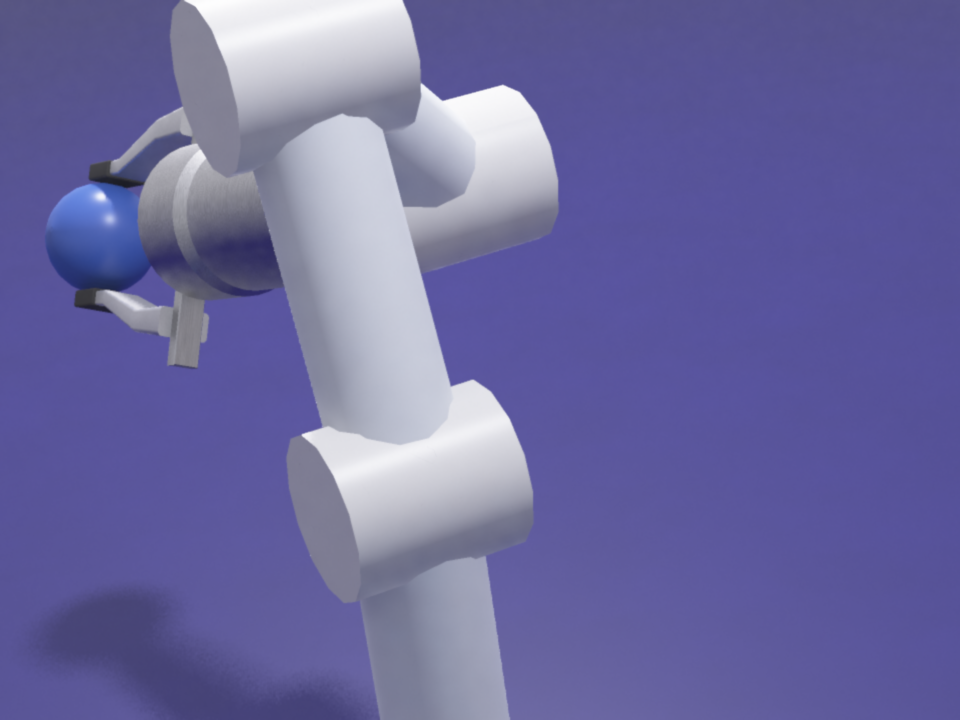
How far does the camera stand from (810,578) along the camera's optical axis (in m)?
0.992

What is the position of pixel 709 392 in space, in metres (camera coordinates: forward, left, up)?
(1.190, -0.121, -0.017)

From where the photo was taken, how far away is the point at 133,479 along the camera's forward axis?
3.886 ft

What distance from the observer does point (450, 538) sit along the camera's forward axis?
2.441 feet

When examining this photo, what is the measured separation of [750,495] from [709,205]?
42.2 centimetres

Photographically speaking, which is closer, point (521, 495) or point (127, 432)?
point (521, 495)

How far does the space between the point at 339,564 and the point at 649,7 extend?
1278 millimetres

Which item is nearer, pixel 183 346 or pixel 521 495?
pixel 521 495

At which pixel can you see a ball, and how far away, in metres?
(97,238), 1.025 metres

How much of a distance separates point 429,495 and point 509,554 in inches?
12.58

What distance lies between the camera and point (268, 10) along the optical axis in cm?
71.9

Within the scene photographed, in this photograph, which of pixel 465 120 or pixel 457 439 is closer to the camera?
pixel 457 439

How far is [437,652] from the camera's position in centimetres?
76.3

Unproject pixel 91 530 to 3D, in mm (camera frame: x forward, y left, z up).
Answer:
(1134, 196, -86)

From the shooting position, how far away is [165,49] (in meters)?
2.047

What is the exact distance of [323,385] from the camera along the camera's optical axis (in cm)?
74.5

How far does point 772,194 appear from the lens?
1.466 metres

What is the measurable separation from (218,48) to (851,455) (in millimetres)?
493
